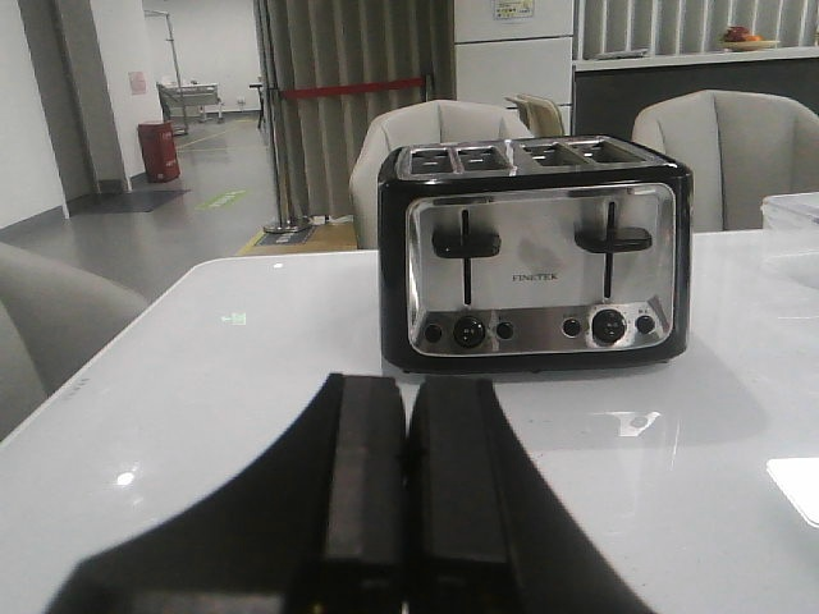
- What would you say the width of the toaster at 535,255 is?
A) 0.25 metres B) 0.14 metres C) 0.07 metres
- A)
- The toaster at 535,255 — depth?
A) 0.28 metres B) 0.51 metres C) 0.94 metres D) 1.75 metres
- B)
